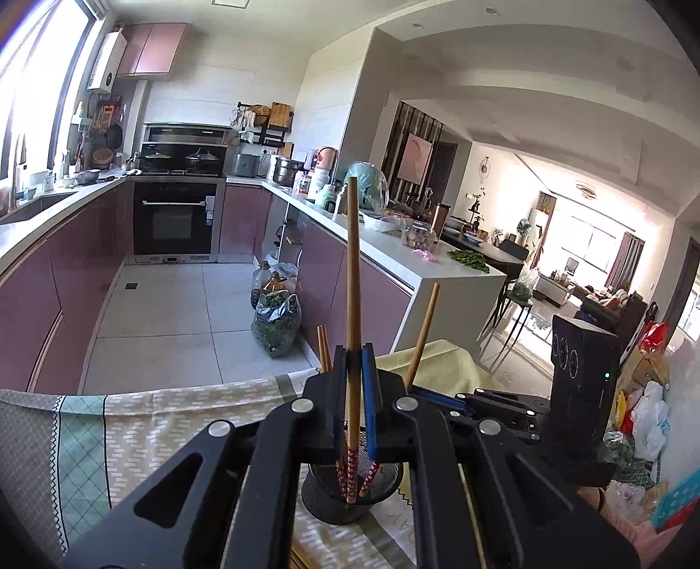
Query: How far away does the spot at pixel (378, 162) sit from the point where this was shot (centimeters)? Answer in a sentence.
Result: In this image, the depth of the spot at pixel (378, 162) is roughly 319.3 centimeters.
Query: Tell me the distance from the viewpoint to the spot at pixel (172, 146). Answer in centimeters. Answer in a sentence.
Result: The spot at pixel (172, 146) is at a depth of 175.0 centimeters.
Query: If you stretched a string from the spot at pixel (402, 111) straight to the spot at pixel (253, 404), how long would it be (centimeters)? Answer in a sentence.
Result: The distance separating the spot at pixel (402, 111) and the spot at pixel (253, 404) is roughly 374.9 centimeters.
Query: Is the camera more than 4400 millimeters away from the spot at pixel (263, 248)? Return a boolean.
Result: false
